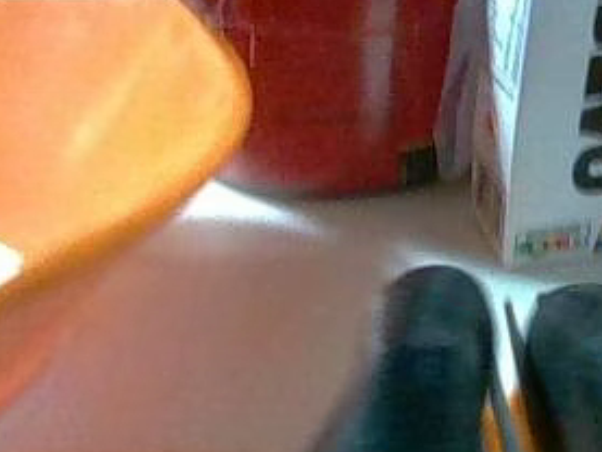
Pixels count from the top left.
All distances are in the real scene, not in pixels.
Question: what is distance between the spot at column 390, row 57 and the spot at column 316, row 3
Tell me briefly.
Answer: roughly 2.5 centimetres

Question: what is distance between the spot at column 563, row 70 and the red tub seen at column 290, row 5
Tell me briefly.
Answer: roughly 7.7 centimetres

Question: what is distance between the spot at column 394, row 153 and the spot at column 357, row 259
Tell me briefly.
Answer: roughly 4.1 centimetres

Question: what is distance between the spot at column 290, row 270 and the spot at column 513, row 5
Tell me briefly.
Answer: roughly 8.7 centimetres

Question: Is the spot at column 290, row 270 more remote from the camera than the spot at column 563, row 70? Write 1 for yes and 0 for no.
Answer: 1

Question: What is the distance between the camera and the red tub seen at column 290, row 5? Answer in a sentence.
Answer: That's 23.5 centimetres.

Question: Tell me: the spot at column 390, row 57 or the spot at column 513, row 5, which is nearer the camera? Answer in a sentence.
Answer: That would be the spot at column 513, row 5.

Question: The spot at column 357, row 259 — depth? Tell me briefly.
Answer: Estimated at 23.3 centimetres.

